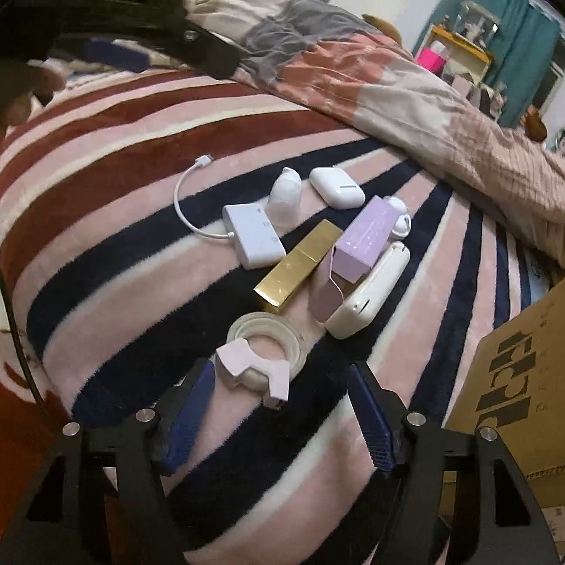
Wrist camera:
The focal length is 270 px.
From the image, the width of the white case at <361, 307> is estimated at 1.7 cm.
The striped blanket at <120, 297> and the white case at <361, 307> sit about 13.3 cm from each other.
